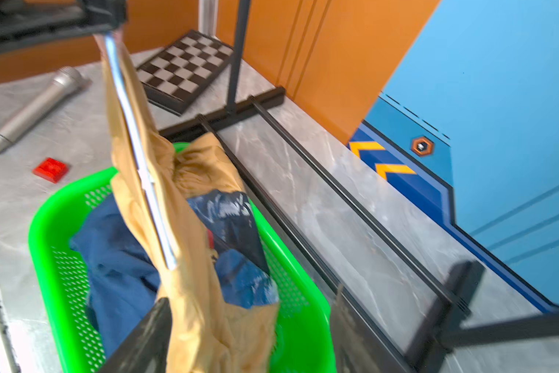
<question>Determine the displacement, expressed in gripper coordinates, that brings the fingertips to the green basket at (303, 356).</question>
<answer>Right: 66mm, then down: 251mm, then forward: 121mm.</answer>
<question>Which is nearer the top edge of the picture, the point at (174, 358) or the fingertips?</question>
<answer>The fingertips.</answer>
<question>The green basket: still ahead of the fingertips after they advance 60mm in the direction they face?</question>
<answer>Yes.</answer>
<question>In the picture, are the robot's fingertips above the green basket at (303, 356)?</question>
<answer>Yes.</answer>
